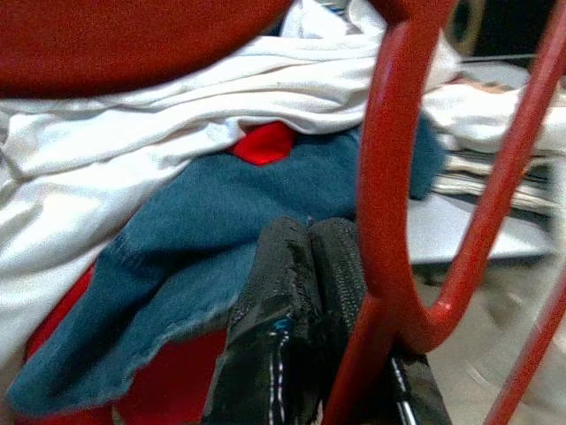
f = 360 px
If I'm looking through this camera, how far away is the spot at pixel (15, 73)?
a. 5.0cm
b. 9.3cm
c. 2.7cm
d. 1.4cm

a

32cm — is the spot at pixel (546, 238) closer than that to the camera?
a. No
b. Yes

b

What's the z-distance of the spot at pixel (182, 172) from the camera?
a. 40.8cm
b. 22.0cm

b

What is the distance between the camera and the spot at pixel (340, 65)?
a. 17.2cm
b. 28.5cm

b

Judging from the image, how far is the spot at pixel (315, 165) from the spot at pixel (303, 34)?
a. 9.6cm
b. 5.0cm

a

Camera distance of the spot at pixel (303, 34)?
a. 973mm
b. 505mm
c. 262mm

c

